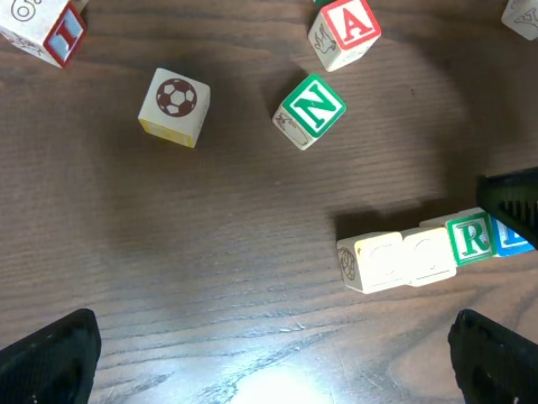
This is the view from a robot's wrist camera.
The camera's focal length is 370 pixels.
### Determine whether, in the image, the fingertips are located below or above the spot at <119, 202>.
The fingertips appear below the spot at <119, 202> in the image.

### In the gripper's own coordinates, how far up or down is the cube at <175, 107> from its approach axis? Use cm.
You'd move 3.3cm up.

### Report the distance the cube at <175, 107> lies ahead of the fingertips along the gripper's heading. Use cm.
12.5cm or so.

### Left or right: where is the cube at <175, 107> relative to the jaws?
Left, I think.

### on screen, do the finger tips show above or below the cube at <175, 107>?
The finger tips appear below the cube at <175, 107> in the image.

